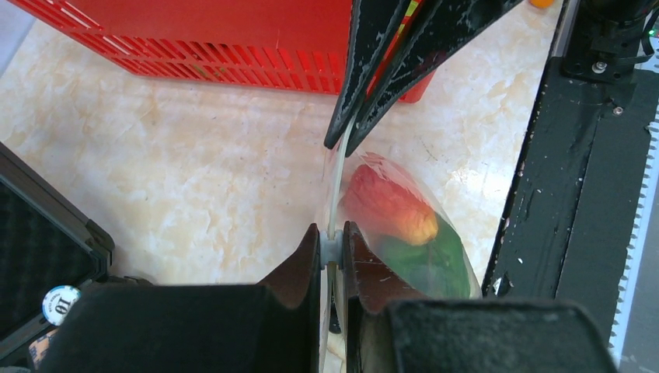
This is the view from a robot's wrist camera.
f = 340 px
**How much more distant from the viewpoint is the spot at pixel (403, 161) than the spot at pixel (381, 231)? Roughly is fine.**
about 15 cm

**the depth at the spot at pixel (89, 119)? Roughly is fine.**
about 45 cm

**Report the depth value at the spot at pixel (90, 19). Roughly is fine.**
about 31 cm

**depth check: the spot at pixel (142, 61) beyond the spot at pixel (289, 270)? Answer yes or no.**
yes

